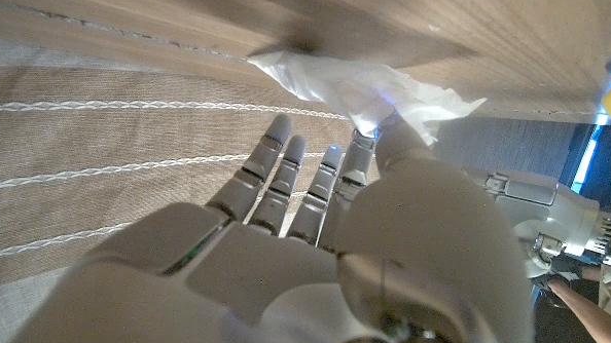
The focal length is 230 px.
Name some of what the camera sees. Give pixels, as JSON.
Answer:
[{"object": "paper", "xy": [366, 84]}]

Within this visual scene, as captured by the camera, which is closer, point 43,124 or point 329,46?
point 329,46

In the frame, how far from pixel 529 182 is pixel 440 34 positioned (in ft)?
0.83

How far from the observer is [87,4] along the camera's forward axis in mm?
156

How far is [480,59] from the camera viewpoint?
0.518ft

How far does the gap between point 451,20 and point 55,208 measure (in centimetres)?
59.4

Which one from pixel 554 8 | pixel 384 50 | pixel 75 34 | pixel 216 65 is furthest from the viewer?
pixel 216 65

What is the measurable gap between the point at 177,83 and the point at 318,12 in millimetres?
432

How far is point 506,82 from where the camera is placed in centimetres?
21.4

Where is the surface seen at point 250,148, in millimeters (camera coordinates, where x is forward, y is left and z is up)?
(557, 129, 49)

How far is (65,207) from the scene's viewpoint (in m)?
0.42

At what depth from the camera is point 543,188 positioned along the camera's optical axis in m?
0.25

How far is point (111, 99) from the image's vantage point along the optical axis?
419 mm

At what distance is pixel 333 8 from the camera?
114mm

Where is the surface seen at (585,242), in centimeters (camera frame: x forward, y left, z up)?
(24.1, -31.7, -7.5)

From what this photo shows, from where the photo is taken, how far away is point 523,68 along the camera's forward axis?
0.16 m

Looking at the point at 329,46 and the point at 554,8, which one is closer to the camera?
the point at 554,8

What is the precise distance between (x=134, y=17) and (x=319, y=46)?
0.431 feet
